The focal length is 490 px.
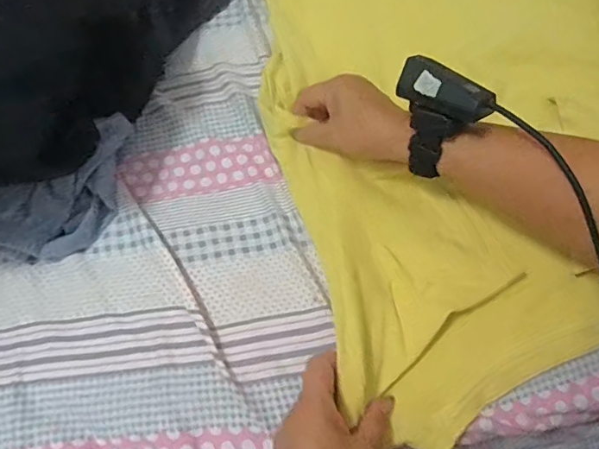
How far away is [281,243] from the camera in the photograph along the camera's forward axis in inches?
17.88

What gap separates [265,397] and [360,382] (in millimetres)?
80

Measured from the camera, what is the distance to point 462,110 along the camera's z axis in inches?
12.59

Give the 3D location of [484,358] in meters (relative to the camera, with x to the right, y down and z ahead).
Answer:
(0.149, 0.107, 0.377)

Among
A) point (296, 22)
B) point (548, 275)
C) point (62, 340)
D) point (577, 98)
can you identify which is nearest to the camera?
point (548, 275)

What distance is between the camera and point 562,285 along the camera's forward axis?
0.362 metres

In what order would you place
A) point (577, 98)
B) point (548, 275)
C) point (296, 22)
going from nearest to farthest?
point (548, 275), point (577, 98), point (296, 22)

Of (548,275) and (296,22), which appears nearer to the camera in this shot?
(548,275)

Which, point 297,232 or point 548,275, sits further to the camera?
point 297,232

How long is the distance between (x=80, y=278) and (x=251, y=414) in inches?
8.00

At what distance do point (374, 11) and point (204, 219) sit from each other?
295mm

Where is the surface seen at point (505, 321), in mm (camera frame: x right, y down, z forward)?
(167, 79, 377)

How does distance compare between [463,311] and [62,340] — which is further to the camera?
[62,340]

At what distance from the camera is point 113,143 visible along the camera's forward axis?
51.4 cm

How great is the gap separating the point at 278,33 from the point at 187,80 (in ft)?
0.363

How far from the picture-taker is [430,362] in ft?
1.262

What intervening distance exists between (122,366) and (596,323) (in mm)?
380

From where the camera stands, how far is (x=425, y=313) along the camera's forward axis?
0.394 m

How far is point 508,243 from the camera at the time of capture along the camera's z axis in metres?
0.383

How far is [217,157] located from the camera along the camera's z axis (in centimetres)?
50.7

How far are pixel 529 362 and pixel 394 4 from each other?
0.408m

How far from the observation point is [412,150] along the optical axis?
369mm

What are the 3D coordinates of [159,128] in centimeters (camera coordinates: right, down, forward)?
(-13.3, -9.9, 53.9)
